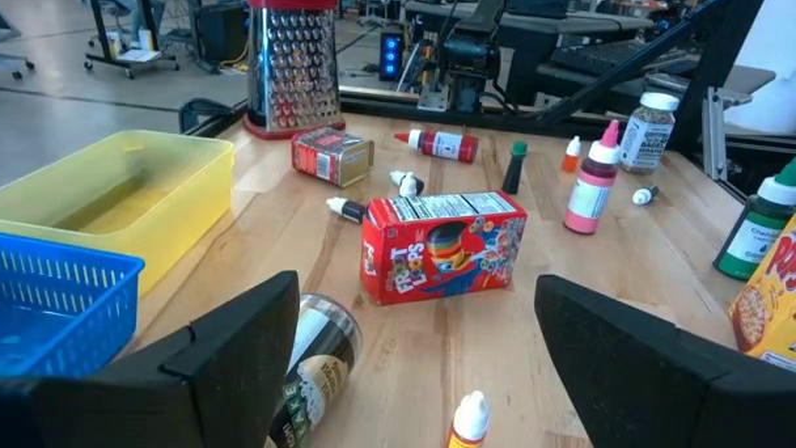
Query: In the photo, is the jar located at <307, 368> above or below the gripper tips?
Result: below
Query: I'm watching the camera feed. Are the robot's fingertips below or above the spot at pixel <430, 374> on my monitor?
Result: above
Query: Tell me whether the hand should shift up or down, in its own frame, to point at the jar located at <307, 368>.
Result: down
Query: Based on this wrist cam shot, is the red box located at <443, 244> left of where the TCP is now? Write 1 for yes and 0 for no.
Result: 0
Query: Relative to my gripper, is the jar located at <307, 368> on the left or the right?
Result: left
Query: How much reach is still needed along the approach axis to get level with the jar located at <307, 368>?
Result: 77 millimetres
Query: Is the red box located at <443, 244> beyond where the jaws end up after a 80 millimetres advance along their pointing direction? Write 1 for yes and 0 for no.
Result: 1
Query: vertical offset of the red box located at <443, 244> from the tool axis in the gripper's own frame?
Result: down 64 millimetres
